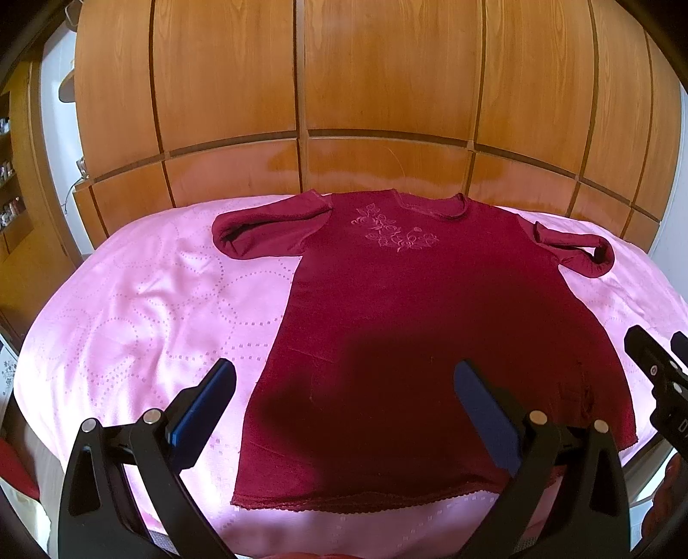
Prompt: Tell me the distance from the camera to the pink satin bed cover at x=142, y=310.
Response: Approximately 0.298 m

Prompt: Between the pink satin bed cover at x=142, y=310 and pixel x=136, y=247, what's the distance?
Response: Approximately 0.186 m

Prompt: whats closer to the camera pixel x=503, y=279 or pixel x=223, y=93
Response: Pixel x=503, y=279

